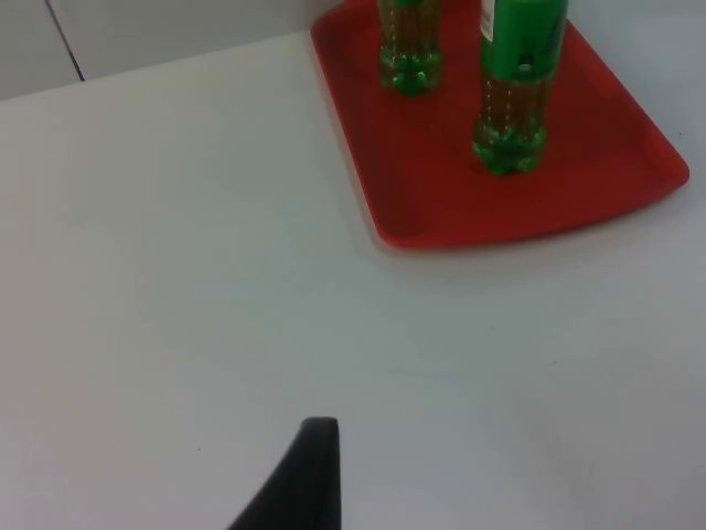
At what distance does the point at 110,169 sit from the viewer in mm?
617

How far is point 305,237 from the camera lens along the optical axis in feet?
1.792

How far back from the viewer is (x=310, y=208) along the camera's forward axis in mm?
567

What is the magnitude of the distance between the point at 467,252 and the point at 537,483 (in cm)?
18.6

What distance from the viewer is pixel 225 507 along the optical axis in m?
0.409

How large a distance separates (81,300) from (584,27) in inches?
22.09

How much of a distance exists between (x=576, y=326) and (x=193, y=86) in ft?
1.469

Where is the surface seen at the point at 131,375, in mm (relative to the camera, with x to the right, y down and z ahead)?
(-157, 69, 473)

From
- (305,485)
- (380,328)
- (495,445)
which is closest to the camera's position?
(305,485)

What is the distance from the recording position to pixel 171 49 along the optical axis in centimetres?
71.3

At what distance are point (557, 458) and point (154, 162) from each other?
1.399 feet

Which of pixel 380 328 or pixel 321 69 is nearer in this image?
pixel 380 328

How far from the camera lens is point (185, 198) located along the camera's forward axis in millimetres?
586

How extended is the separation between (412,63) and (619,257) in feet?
0.870

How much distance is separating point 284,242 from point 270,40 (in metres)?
0.302

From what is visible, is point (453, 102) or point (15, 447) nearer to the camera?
point (15, 447)

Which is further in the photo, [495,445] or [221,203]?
[221,203]

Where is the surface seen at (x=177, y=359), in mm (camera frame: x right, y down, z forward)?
(-127, 58, 479)

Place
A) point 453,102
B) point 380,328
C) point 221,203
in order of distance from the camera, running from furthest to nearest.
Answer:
point 453,102 → point 221,203 → point 380,328

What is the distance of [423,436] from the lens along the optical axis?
42.8cm

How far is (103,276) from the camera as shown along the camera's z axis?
0.534m

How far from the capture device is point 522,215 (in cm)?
54.1

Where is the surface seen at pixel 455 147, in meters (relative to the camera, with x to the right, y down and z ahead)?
(0.087, -0.115, 0.600)
